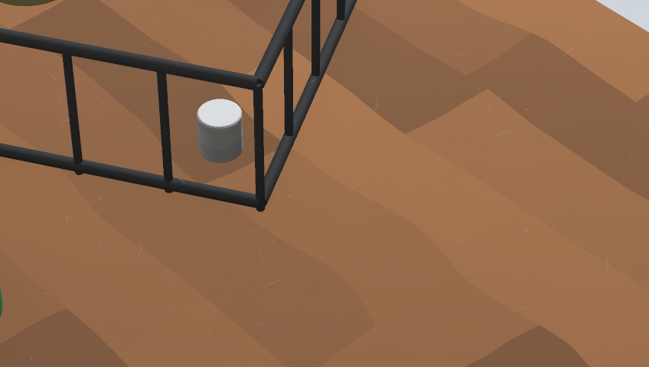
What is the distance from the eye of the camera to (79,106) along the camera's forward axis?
1087 mm

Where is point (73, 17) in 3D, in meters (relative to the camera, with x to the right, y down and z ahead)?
(-0.145, -0.096, 1.144)

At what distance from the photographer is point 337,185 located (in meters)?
1.042

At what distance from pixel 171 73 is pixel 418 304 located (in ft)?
0.547

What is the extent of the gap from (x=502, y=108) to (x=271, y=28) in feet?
0.476

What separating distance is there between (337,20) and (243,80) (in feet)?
0.570

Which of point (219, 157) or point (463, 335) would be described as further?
point (219, 157)

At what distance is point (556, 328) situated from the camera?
3.177 ft

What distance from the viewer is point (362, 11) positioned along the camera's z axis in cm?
115.0

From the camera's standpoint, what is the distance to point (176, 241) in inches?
39.80

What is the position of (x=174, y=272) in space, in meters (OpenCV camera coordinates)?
(-0.075, 0.045, 0.995)

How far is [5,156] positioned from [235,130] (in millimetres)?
123

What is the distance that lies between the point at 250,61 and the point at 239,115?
0.080m

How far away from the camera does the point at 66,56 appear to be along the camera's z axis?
991 millimetres

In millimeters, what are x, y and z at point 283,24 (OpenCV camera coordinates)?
(-21, -80, 1000)

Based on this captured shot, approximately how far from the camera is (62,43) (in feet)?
3.240

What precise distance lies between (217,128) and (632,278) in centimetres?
22.7

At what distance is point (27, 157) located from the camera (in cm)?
104.7

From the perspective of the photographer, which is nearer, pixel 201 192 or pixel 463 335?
pixel 463 335

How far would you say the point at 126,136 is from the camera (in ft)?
3.507
